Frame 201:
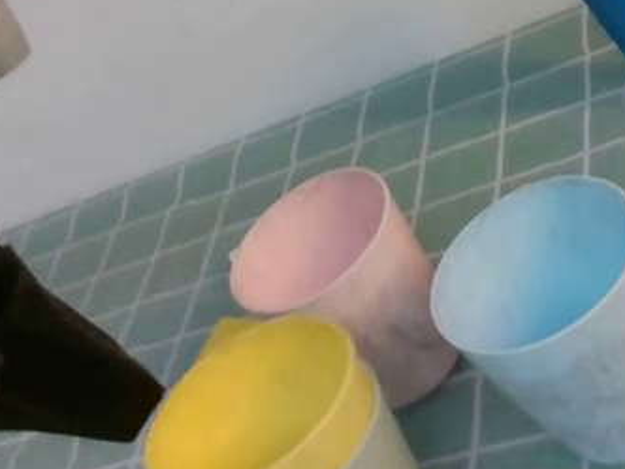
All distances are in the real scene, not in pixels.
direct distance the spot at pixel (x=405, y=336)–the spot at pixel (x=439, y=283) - 0.077 m.
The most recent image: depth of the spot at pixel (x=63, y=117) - 0.783 m.
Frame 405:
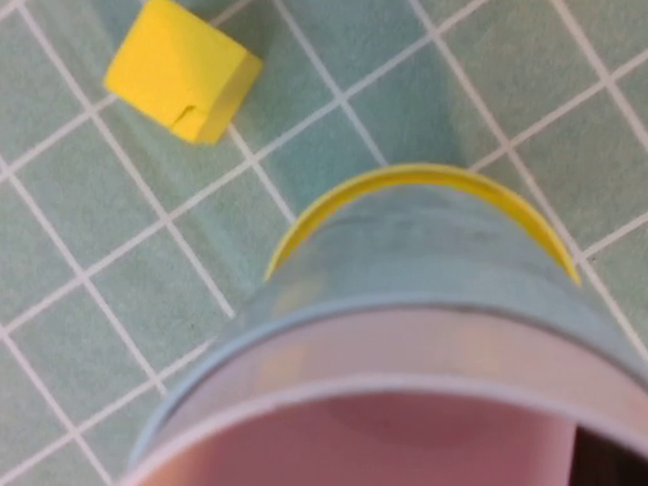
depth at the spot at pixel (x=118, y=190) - 0.296 m.
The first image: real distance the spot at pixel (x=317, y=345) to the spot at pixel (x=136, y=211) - 0.374 m.
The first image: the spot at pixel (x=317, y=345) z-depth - 0.403 m.
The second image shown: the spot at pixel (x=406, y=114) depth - 0.281 m.
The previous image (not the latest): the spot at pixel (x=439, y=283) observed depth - 0.402 m.
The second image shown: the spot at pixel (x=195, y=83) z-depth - 0.261 m.
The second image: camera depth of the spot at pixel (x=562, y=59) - 0.273 m.
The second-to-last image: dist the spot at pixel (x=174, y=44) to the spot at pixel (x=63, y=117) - 0.113 m.
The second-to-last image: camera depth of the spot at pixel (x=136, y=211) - 0.754 m.
